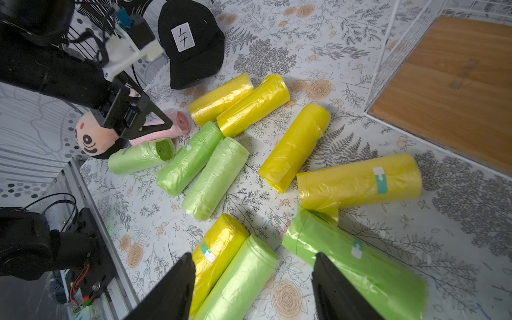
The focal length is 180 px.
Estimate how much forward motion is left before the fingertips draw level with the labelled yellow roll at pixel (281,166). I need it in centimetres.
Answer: The labelled yellow roll at pixel (281,166) is 16.1 centimetres ahead.
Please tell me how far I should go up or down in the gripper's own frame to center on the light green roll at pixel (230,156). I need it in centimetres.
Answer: The up/down offset of the light green roll at pixel (230,156) from the tool axis, in gripper coordinates, is 3.8 centimetres down.
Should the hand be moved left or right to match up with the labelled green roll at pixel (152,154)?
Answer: From what I can see, left.
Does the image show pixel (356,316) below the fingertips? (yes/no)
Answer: Yes.
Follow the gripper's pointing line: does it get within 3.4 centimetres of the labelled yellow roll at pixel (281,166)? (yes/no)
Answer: no
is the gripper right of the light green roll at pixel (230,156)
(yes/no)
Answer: yes
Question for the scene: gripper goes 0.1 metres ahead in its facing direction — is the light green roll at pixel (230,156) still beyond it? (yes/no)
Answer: yes
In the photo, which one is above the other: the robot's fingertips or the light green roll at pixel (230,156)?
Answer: The light green roll at pixel (230,156) appears above the robot's fingertips in the photo.
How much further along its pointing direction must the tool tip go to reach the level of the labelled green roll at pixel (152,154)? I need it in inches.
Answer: I'd say 10.4 inches.
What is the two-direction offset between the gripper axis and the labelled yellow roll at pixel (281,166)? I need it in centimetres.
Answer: The alignment correction needed for the labelled yellow roll at pixel (281,166) in the end effector's frame is 3.8 centimetres right and 3.2 centimetres down.
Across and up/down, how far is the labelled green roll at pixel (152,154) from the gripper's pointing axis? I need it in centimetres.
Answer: To center the labelled green roll at pixel (152,154) on the tool axis, the gripper moves 20.7 centimetres left and 6.3 centimetres down.
